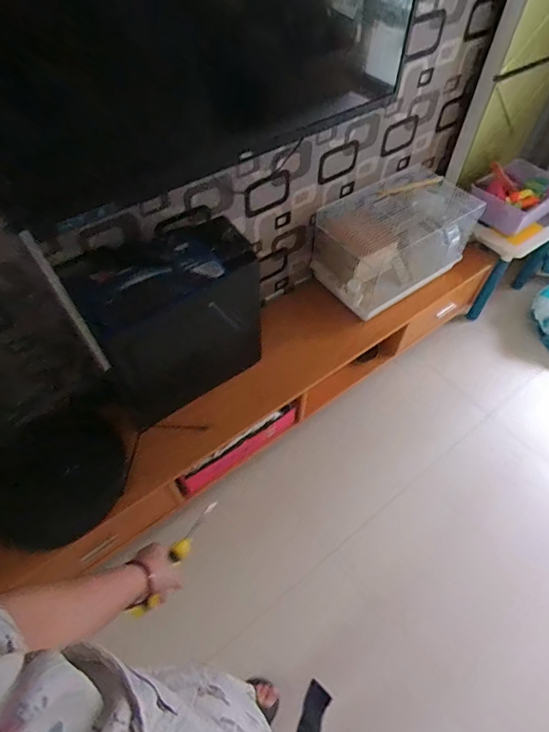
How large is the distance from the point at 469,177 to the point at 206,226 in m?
1.122

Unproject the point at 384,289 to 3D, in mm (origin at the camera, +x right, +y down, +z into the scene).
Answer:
(390, -271, 1488)

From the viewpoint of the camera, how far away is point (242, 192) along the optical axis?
3.683 feet

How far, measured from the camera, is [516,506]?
4.922 feet

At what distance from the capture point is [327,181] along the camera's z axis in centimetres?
130.5

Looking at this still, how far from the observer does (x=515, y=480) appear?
1.537 m

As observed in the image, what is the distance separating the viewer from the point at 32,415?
114.1 cm

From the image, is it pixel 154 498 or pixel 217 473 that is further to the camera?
pixel 217 473

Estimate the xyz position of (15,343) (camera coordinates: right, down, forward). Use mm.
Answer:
(-604, -54, 976)

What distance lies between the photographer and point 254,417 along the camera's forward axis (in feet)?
4.364

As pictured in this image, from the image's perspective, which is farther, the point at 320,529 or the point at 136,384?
the point at 320,529

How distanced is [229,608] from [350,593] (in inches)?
15.44

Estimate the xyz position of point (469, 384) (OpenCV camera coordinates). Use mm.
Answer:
(801, 76, 1712)

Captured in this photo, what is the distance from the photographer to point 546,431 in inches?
64.98

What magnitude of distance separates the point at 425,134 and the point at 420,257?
413 mm

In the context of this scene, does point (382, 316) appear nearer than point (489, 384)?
Yes

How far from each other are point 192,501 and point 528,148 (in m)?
2.200

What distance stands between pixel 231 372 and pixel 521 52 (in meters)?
1.313

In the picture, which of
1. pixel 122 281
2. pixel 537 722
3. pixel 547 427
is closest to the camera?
pixel 122 281

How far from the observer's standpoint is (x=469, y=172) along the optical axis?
1.585 m

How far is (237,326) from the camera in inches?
46.94

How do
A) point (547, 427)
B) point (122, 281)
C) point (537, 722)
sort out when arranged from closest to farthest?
point (122, 281), point (537, 722), point (547, 427)

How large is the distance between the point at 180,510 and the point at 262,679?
0.531 metres
